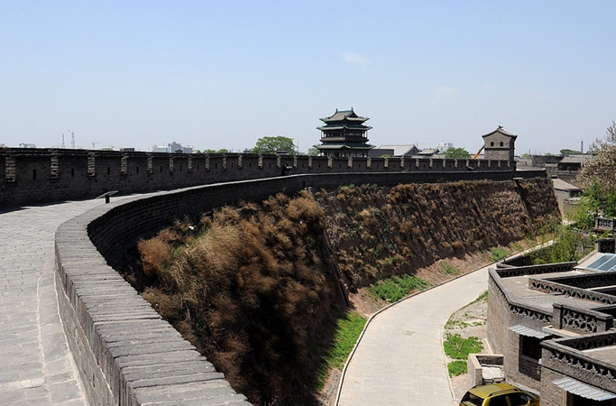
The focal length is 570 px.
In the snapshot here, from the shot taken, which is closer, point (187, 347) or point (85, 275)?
point (187, 347)

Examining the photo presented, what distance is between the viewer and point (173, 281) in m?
11.7

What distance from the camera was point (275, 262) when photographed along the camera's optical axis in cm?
1744

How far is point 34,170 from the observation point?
16580 millimetres

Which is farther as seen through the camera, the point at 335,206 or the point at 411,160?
the point at 411,160

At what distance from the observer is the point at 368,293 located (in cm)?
2692

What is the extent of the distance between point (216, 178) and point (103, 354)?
22.7 meters

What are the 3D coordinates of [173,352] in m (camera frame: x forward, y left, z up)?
(3.79, 0.91, -1.01)

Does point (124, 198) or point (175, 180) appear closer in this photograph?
point (124, 198)

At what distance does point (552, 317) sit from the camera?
53.7ft

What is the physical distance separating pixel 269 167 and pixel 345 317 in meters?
10.5

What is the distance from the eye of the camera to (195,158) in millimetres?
24816

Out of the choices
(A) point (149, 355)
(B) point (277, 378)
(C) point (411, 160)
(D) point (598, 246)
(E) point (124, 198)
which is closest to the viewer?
(A) point (149, 355)

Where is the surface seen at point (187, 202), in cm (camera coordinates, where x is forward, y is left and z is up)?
(1586, 341, 1)

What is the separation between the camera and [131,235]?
1224cm

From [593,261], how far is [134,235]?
20.7m

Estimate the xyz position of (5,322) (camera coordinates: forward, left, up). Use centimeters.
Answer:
(652, 354, -140)

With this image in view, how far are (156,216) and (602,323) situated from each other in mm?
11905

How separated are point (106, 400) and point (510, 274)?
21909mm

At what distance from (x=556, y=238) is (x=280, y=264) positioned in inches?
907

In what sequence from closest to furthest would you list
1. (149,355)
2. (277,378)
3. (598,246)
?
(149,355) → (277,378) → (598,246)

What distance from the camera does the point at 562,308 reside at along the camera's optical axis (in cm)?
1589

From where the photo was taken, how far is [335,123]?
62.0 meters
